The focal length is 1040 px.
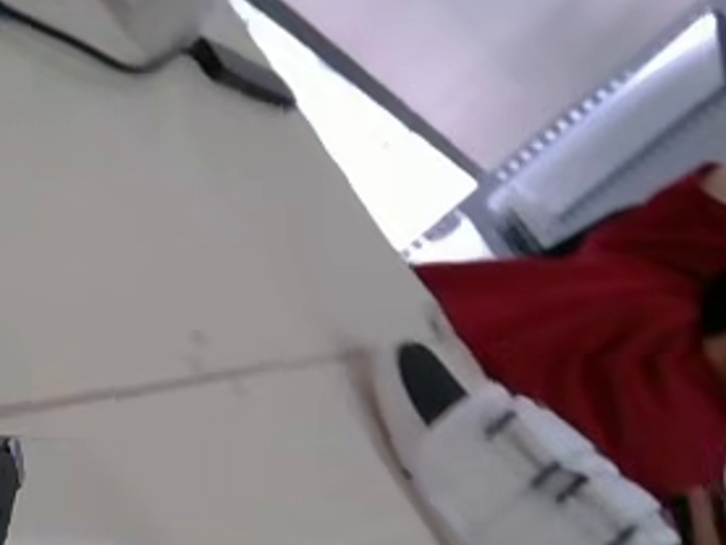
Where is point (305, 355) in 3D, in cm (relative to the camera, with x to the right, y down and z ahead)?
(-2.4, 3.4, 41.8)

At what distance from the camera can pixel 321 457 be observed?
0.366 metres

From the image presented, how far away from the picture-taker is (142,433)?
0.899 feet

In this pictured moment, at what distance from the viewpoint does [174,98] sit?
50.0cm

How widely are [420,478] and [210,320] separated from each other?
0.118 metres

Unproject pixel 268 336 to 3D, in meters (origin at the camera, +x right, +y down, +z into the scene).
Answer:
(-0.037, 0.025, 0.398)

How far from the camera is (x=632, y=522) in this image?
414mm

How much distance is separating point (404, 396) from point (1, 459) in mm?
348

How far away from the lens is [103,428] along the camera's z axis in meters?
0.259

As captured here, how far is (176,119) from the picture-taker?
1.585ft

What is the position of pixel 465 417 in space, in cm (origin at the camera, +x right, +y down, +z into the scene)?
(4.2, 6.0, 42.7)

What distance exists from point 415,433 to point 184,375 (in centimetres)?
13.7

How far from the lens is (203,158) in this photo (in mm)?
475

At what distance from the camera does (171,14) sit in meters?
0.505

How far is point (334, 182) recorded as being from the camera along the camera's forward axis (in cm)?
65.3
